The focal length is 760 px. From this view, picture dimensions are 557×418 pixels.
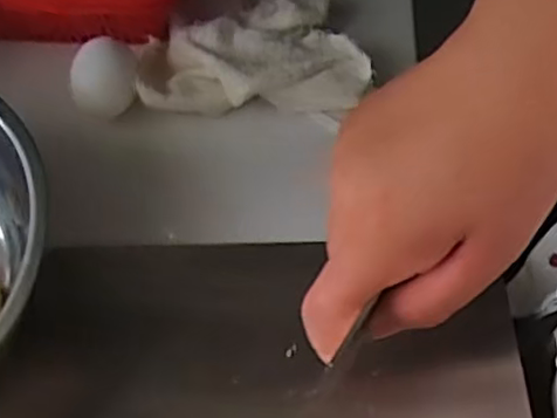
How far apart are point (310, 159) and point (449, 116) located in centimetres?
26.2

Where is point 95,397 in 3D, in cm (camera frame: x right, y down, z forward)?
(-11.3, 11.7, 47.1)

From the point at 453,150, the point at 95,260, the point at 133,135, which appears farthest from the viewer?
the point at 133,135

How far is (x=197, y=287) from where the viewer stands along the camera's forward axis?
0.47 m

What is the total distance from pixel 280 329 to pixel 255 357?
24 millimetres

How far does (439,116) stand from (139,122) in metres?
0.28

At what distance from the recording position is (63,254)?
45.1cm

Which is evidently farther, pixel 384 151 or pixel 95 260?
pixel 95 260

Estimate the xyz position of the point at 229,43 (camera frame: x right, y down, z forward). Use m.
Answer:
(-0.031, -0.107, 0.510)

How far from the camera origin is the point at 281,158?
525 millimetres

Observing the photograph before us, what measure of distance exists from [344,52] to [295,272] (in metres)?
0.16

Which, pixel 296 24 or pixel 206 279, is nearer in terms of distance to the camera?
pixel 206 279

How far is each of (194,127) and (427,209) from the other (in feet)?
0.90

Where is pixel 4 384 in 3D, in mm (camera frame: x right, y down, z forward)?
(-162, 104, 455)

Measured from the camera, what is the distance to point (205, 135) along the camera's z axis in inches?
20.13

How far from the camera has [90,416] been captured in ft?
1.55

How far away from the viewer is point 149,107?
498mm

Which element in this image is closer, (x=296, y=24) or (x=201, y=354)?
(x=201, y=354)

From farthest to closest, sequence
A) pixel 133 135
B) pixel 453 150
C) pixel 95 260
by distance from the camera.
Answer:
pixel 133 135, pixel 95 260, pixel 453 150

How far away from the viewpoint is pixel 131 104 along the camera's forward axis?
1.634 feet

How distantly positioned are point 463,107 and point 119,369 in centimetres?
29.5

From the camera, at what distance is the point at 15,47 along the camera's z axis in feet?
1.77

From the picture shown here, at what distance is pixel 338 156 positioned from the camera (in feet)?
0.97
